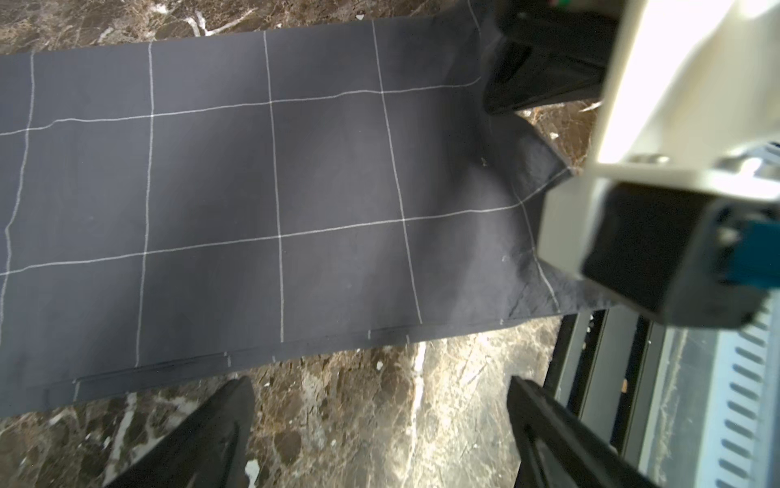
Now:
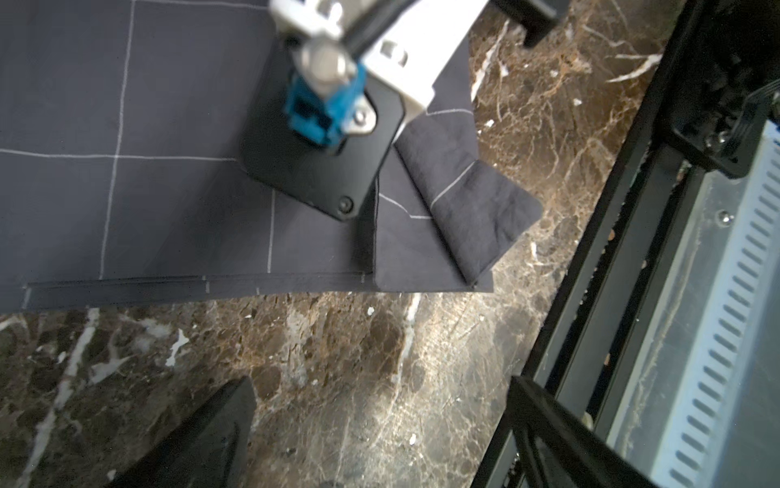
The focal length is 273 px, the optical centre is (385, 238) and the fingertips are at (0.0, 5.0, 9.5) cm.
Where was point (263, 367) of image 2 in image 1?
[284, 433]
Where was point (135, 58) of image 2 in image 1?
[156, 166]
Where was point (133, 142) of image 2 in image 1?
[158, 238]
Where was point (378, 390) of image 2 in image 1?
[395, 444]
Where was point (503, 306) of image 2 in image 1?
[508, 344]
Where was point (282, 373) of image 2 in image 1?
[302, 437]
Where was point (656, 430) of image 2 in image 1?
[689, 459]
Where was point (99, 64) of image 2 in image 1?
[126, 175]
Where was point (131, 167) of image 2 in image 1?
[157, 260]
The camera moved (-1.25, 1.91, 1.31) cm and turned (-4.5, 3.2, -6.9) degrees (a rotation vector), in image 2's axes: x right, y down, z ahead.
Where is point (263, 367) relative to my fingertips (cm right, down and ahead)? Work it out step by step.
Match in image 1: (284, 433)
Lens distortion: small, but non-square pixels can throw off triangulation
Depth by eye ≈ 15.1 cm
Right of the camera ≈ -6.8 cm
Down from the camera ≈ 6.7 cm
From the fingertips = (right, down, depth) - fingertips = (-6.8, 6.7, 15.1) - (0.0, 5.0, 9.5) = (-6.8, 1.7, 5.6) cm
Between the fingers? no
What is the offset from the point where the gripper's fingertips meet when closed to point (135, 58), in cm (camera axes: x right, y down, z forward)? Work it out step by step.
Match in image 1: (156, 166)
Lens distortion: small, but non-square pixels can throw off triangulation
Depth by eye ≈ 15.8 cm
Right of the camera ≈ -14.5 cm
Down from the camera ≈ -9.8 cm
From the fingertips = (right, down, depth) - fingertips = (-14.5, -9.8, 15.8) - (0.0, 5.0, 9.5) = (-14.5, -14.8, 6.3) cm
Between the fingers? no
